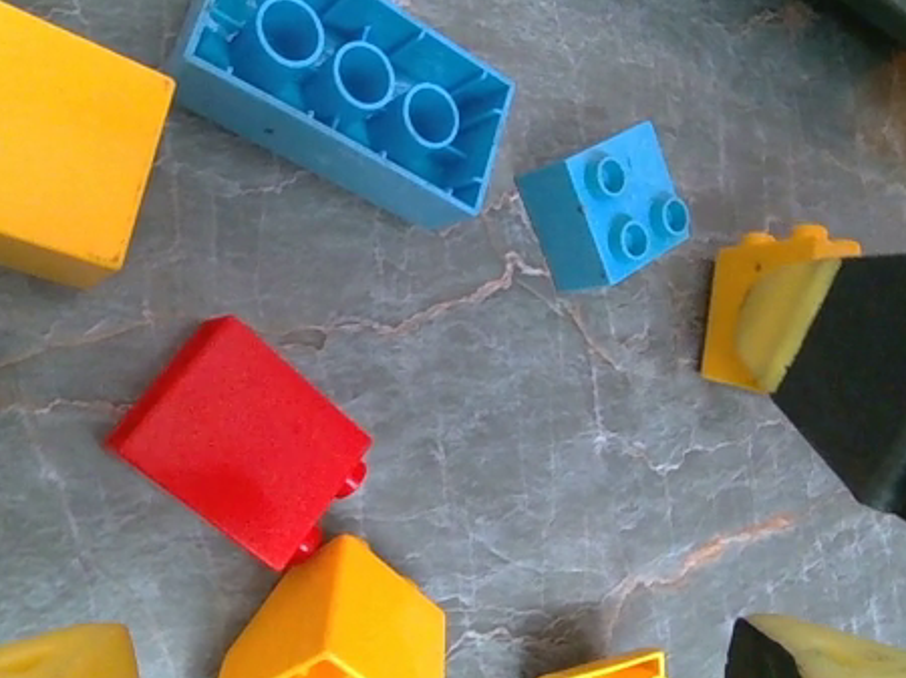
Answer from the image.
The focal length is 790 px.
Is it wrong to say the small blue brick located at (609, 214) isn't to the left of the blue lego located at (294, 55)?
no
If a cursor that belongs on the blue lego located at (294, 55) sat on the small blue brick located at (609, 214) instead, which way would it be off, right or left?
right
